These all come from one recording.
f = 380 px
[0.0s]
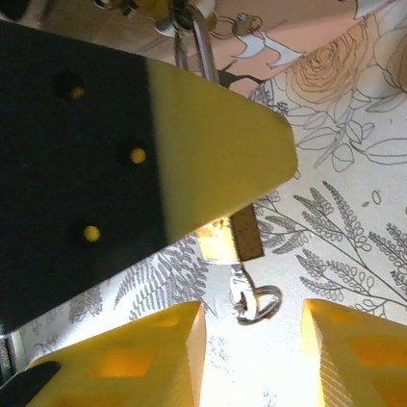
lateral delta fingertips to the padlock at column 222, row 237 Left by 0.8 cm
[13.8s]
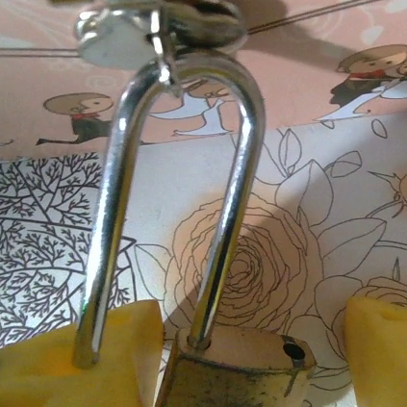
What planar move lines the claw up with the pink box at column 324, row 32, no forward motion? Right by 1.2 cm and up by 6.7 cm
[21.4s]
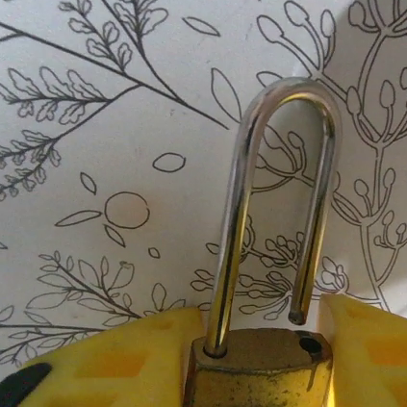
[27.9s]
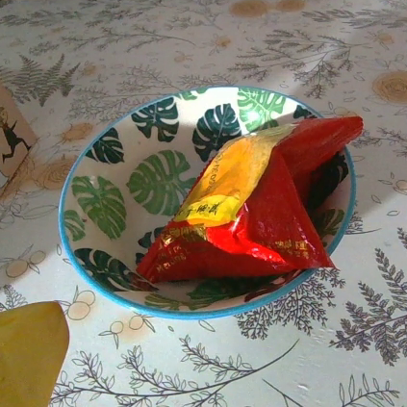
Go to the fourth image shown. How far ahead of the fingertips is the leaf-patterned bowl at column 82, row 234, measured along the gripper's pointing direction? 5.6 cm
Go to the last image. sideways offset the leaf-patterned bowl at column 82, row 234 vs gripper Left by 6.7 cm
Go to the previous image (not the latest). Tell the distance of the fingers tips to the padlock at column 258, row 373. 2.0 cm
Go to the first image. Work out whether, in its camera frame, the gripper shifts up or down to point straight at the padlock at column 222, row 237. Up
